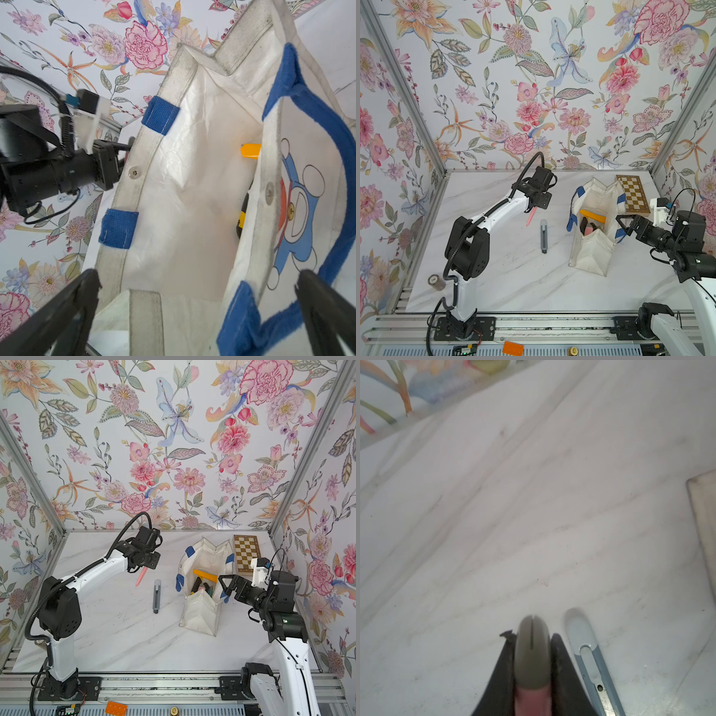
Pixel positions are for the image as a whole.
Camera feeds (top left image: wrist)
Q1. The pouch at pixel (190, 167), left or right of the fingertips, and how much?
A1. 1.2 cm to the left

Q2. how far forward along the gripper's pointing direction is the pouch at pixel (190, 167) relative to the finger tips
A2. Roughly 19.6 cm

